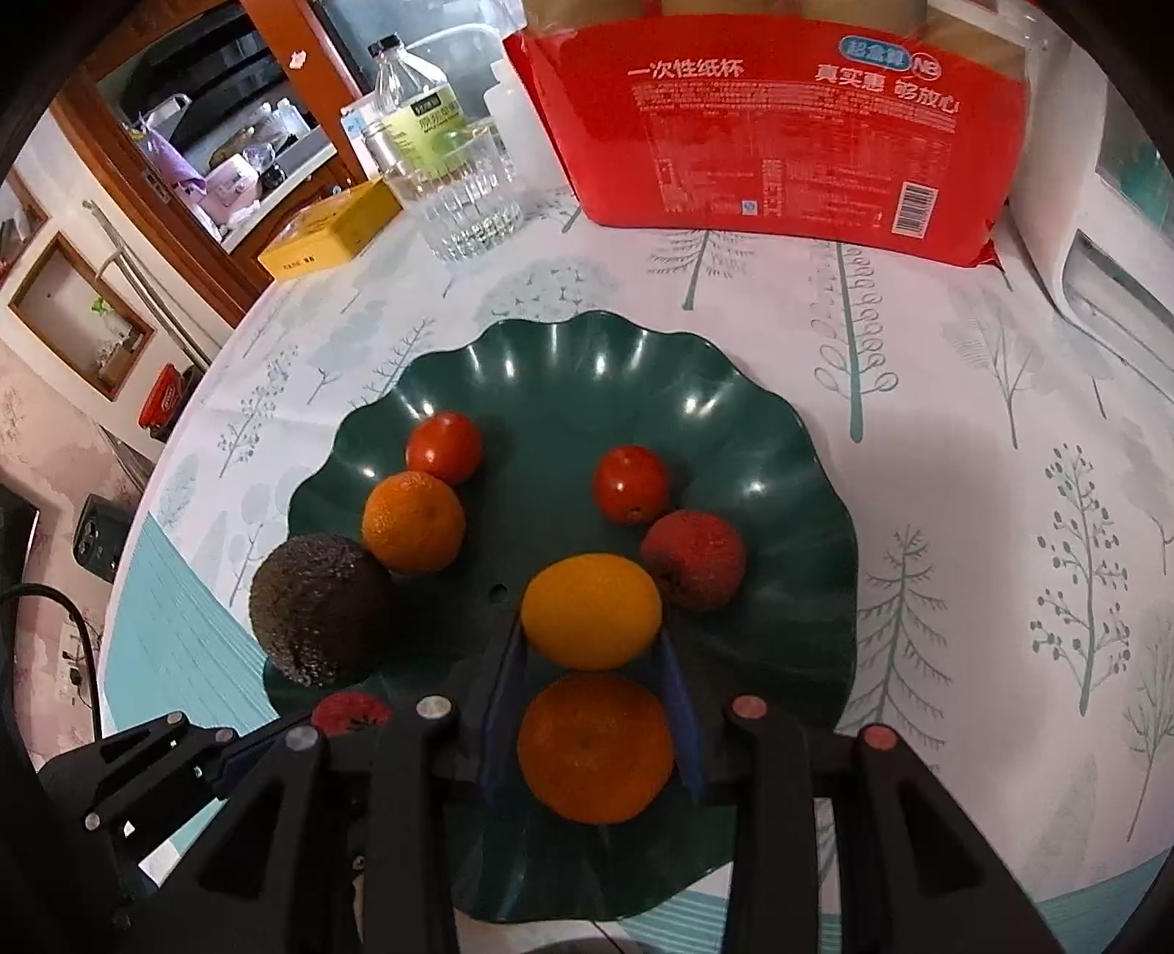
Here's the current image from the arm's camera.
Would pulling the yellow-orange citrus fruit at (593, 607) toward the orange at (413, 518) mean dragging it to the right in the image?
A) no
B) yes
A)

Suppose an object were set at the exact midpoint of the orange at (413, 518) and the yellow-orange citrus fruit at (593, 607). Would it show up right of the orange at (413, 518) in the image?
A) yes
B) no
A)

